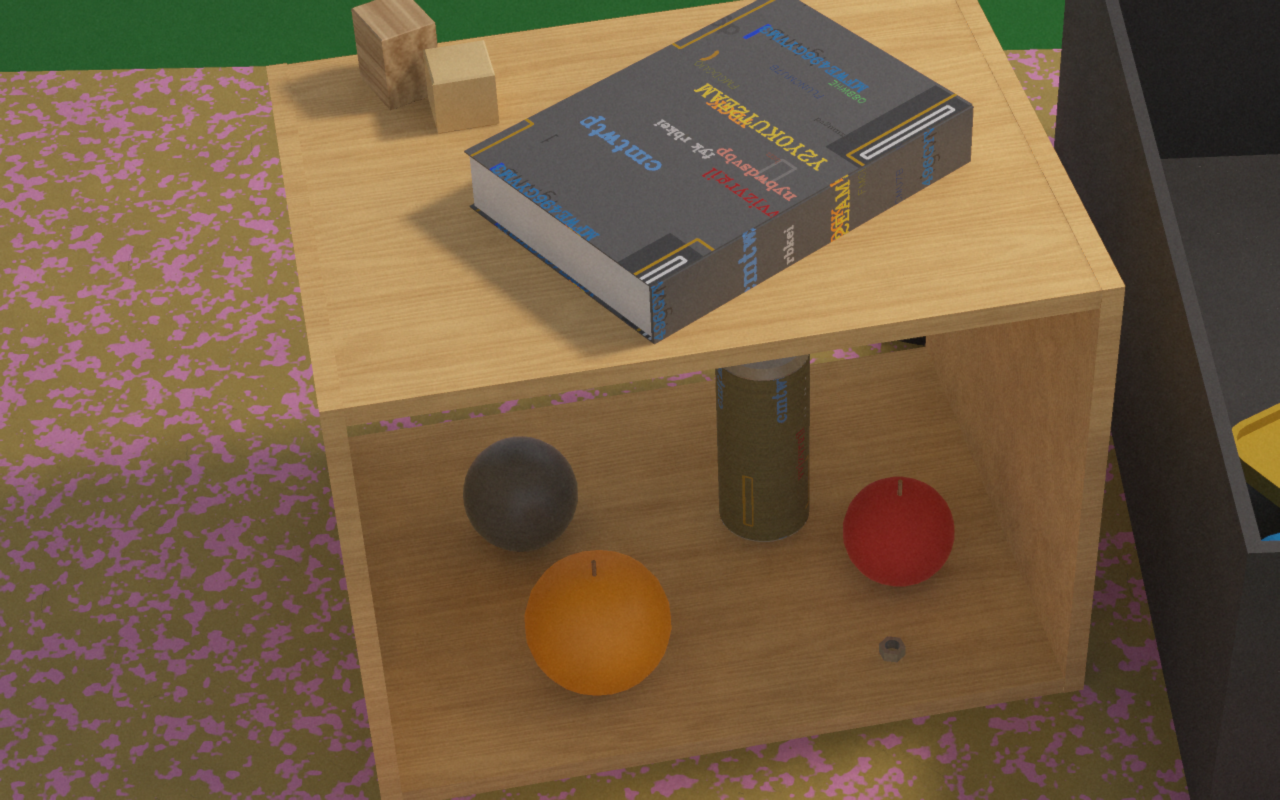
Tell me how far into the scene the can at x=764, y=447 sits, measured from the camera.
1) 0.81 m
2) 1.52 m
2

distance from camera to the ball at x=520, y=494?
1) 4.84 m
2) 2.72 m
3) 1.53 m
3

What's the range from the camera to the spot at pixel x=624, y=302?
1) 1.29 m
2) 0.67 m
1

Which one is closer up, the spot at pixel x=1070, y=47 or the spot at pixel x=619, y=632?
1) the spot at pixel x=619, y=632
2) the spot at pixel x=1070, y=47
1

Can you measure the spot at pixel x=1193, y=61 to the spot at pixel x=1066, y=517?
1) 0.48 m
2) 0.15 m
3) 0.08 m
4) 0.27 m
1

